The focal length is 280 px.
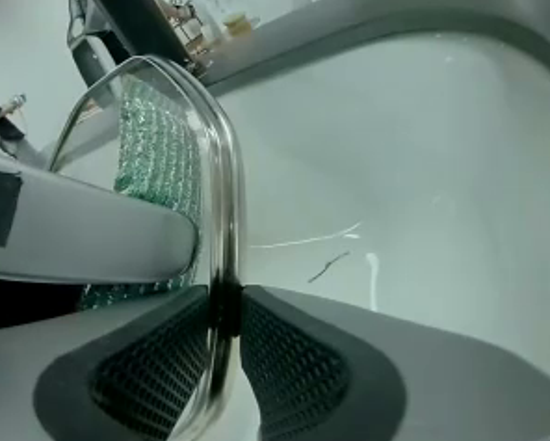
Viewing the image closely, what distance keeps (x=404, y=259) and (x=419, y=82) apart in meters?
0.110

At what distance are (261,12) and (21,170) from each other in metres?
2.546

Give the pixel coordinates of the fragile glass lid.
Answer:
(223, 168)

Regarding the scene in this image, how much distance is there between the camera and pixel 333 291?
202 mm

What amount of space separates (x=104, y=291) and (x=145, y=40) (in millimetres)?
189

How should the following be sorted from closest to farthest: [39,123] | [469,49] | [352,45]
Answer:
1. [469,49]
2. [352,45]
3. [39,123]

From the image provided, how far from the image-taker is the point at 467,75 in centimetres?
11.1

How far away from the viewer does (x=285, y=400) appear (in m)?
0.089

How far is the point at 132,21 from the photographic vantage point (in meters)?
0.158

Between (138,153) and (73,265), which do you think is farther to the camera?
(138,153)

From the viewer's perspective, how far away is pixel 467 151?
138 mm

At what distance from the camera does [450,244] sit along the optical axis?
0.170 metres

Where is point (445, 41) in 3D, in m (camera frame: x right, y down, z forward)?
(0.083, -0.077, 0.105)

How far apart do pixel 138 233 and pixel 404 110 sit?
0.471ft

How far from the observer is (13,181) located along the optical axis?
5.4cm

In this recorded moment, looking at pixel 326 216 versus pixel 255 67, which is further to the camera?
pixel 326 216

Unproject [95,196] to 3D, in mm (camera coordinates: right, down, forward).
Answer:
(-51, -5, 70)

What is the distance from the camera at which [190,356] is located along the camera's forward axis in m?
0.104
